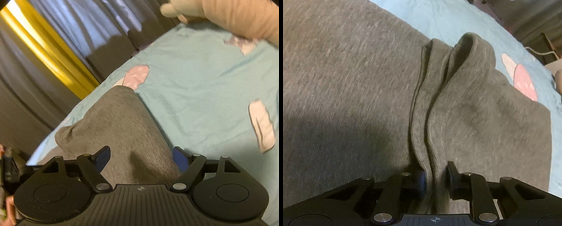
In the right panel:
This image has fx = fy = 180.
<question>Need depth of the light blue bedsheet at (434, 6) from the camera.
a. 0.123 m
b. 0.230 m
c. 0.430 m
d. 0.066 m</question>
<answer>b. 0.230 m</answer>
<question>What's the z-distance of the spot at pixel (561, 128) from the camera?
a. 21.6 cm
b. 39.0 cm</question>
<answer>b. 39.0 cm</answer>
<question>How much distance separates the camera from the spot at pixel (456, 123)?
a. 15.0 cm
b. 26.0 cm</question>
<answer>a. 15.0 cm</answer>
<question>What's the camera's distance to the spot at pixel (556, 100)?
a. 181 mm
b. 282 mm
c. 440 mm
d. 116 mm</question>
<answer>c. 440 mm</answer>
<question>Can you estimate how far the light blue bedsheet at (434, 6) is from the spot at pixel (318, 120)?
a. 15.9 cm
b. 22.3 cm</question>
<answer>b. 22.3 cm</answer>
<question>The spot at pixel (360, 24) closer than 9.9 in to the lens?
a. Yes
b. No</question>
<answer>a. Yes</answer>
